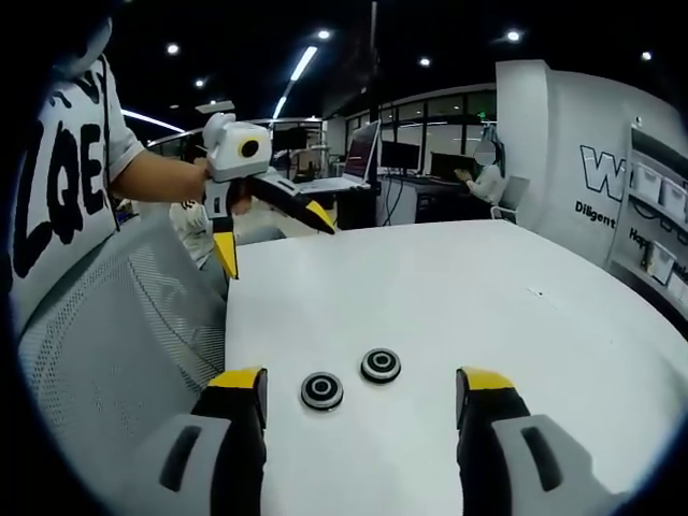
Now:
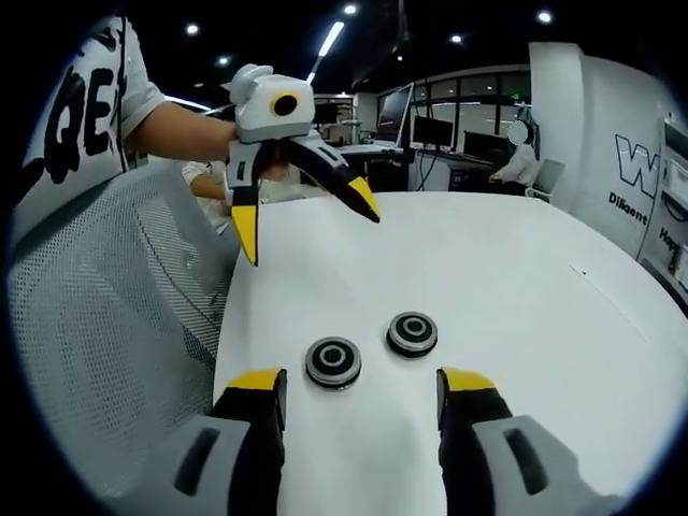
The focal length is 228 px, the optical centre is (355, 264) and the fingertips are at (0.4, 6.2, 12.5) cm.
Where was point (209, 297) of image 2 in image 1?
[206, 340]
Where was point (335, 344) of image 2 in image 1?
[322, 377]
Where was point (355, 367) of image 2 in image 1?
[338, 393]
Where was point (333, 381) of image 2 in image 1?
[323, 404]
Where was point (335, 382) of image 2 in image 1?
[324, 405]
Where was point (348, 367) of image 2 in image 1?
[334, 394]
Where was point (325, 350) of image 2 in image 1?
[315, 383]
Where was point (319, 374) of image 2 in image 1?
[312, 400]
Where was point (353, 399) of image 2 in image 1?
[339, 419]
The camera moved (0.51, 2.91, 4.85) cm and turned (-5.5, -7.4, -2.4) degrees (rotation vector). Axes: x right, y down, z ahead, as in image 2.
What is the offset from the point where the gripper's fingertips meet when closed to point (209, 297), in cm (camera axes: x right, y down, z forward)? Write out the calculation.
Match in image 1: (206, 340)
Lens distortion: too large to triangulate
Depth by eye ≈ 22.2 cm
Right of the camera ≈ -16.9 cm
Down from the camera ≈ 3.8 cm
Offset = (right, down, depth) − fingertips = (-16.9, 3.8, 22.2) − (0.4, 6.2, 12.5) = (-17.3, -2.4, 9.7) cm
Between the fingers? no
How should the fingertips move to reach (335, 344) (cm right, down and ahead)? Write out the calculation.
Match in image 1: (322, 377)
Lens distortion: too large to triangulate
Depth by eye ≈ 16.6 cm
Right of the camera ≈ -1.5 cm
Down from the camera ≈ 6.1 cm
Offset = (right, down, depth) − fingertips = (-1.5, 6.1, 16.6) − (0.4, 6.2, 12.5) = (-1.9, -0.1, 4.1) cm
Between the fingers? no
